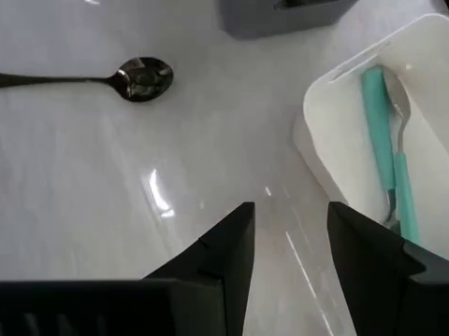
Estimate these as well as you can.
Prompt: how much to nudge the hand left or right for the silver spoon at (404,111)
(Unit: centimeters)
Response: 10.9 centimeters right

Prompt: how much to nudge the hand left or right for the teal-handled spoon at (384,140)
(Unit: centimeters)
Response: 9.3 centimeters right

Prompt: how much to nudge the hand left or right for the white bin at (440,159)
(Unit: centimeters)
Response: 15.5 centimeters right

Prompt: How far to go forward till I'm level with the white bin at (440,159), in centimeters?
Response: roughly 18.4 centimeters

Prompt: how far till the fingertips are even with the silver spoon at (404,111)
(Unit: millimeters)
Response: roughly 177 millimeters

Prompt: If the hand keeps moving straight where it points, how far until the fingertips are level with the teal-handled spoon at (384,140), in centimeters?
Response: roughly 17.2 centimeters

